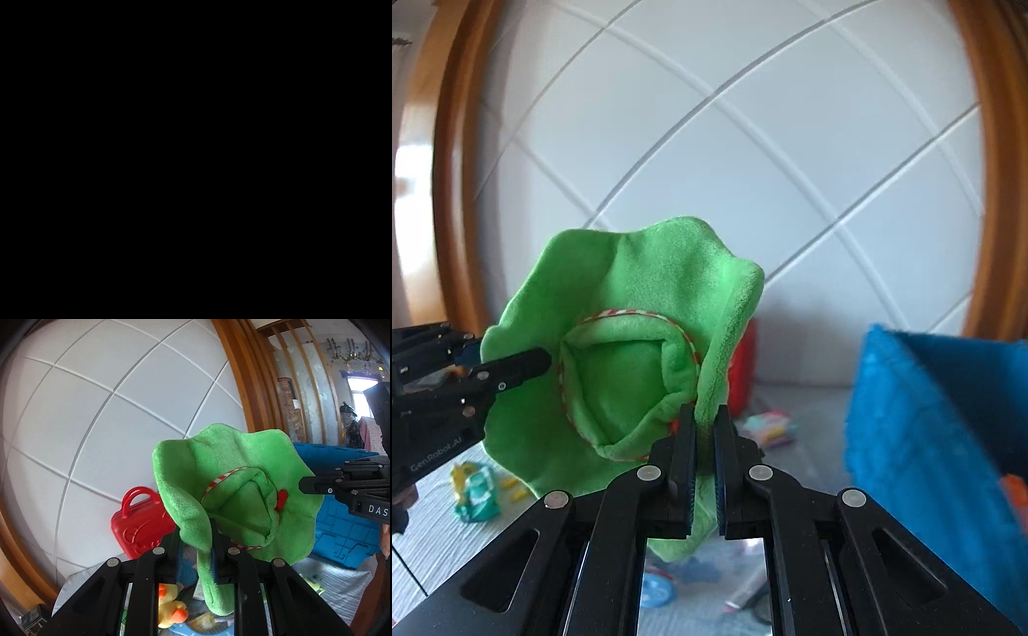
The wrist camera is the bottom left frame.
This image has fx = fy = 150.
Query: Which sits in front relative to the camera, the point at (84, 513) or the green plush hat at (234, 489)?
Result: the green plush hat at (234, 489)
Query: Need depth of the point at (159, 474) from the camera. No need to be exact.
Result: approx. 13 cm
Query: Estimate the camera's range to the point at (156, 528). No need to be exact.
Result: approx. 51 cm
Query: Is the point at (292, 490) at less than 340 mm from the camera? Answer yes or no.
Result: yes
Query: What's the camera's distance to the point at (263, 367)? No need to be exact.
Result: approx. 77 cm
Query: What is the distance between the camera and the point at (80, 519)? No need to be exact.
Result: approx. 51 cm
